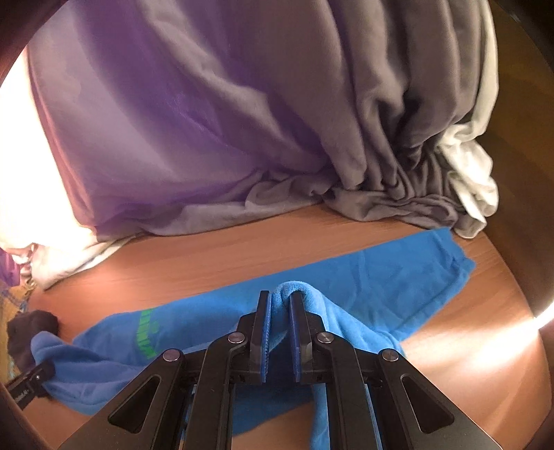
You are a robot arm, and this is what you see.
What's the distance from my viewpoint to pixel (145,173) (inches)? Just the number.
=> 10.1
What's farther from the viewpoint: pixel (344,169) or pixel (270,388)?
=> pixel (344,169)
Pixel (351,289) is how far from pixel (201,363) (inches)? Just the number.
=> 8.5
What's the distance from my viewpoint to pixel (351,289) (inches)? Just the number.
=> 9.6
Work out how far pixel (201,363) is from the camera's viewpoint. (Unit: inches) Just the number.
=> 2.6
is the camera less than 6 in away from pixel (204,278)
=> no
